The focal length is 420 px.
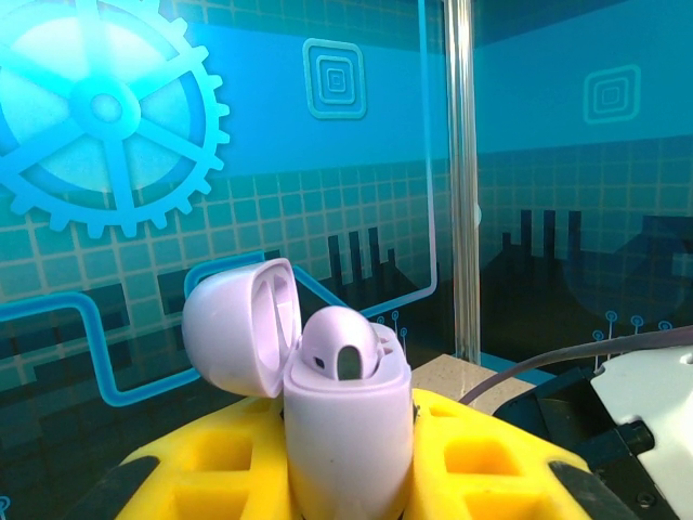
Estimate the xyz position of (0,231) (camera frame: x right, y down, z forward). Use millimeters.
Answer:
(-352, -29, 424)

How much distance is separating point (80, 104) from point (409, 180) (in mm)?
516

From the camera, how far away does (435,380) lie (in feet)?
2.57

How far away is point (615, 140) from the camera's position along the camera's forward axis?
2.061 ft

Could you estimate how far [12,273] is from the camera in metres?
0.43

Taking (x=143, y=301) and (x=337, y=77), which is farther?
(x=337, y=77)

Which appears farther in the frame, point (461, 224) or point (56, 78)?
point (461, 224)

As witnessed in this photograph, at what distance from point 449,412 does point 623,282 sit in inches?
28.12

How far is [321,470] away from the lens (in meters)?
0.06

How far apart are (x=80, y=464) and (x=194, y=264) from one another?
0.869 ft

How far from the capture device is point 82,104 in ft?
1.50

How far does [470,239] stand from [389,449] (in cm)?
82.6

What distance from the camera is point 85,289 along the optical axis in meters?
0.47

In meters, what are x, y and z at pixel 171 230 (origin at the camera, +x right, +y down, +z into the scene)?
(-0.219, -0.037, 0.527)

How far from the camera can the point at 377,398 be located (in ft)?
0.20

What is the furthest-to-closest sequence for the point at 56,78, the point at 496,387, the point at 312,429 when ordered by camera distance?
the point at 496,387 > the point at 56,78 > the point at 312,429

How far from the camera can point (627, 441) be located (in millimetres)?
149
